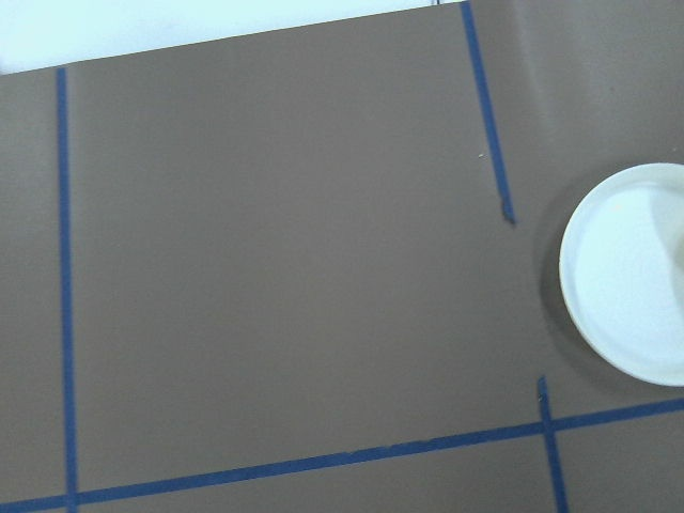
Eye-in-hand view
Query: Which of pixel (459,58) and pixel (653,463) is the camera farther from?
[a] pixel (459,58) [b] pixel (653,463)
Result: [a]
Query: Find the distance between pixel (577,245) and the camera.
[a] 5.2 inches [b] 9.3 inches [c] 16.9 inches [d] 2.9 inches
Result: [c]
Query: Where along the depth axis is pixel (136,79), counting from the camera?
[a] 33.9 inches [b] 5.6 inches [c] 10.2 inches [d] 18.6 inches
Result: [d]
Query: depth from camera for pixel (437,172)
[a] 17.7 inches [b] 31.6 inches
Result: [a]
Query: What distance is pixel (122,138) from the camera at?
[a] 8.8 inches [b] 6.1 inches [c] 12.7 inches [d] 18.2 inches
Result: [d]
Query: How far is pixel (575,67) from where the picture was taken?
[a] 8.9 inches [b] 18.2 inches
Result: [b]
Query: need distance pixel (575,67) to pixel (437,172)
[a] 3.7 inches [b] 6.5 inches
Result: [b]
